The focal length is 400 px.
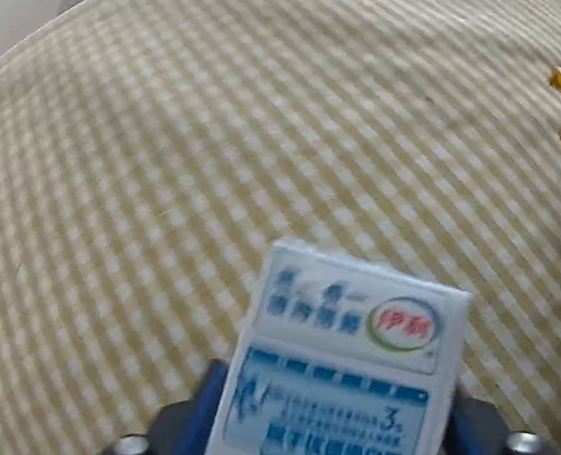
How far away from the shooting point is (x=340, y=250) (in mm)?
136

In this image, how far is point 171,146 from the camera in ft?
0.52

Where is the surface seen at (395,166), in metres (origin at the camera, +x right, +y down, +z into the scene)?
(0.044, -0.024, 0.149)

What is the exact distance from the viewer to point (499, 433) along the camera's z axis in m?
0.07

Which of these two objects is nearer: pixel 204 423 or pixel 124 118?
pixel 204 423

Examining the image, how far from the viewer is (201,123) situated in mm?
163

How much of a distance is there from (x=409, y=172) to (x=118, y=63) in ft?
0.51

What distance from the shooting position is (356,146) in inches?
6.04

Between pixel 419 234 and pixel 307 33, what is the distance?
4.65 inches

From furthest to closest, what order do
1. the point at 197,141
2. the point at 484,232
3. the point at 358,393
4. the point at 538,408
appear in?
the point at 197,141 > the point at 484,232 > the point at 538,408 > the point at 358,393

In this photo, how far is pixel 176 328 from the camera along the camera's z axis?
128mm

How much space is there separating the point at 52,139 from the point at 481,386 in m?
0.21

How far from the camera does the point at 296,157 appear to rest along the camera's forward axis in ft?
0.50

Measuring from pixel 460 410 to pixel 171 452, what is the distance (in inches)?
2.59

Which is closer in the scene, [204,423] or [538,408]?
[204,423]

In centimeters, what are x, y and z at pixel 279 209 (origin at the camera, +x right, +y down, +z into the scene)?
(-0.1, -0.7, 14.4)

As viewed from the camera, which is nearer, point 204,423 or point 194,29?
point 204,423

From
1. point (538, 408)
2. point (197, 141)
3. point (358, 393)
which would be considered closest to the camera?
point (358, 393)

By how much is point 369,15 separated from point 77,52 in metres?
0.17

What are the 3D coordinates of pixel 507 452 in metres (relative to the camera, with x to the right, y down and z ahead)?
(0.046, 0.046, 0.062)

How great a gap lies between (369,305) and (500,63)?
16.5 centimetres

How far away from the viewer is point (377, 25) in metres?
0.18

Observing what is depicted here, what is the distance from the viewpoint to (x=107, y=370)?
122mm
